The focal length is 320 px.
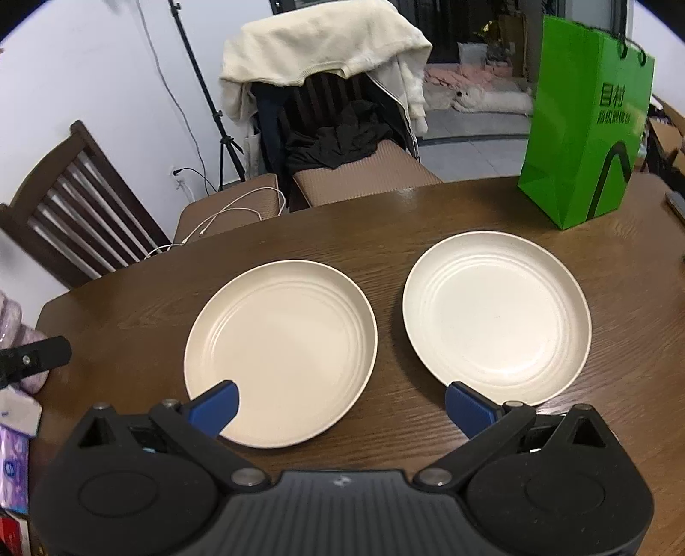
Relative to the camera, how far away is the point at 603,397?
0.23 m

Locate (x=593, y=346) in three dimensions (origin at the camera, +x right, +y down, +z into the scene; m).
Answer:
(0.270, 0.040, 0.265)

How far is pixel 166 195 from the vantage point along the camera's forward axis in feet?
3.70

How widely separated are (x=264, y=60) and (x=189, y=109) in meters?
0.60

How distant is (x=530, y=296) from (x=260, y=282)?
0.30 meters

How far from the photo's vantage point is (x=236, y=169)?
1408 millimetres

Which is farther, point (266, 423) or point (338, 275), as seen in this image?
point (338, 275)

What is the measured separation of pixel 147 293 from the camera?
41.0 cm

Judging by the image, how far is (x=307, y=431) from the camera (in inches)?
10.15

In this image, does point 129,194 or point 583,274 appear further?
point 129,194

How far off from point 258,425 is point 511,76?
149.22 inches

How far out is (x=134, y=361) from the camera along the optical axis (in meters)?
0.35

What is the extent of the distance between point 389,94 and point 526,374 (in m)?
0.99

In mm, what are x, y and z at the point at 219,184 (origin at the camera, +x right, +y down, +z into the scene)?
(-632, -635, 1451)

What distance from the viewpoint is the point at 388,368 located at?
29.8cm

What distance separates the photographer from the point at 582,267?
31.7cm

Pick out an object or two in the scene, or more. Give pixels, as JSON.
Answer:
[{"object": "glossy green paper bag", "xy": [587, 116]}]

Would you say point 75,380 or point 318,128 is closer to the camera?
point 75,380
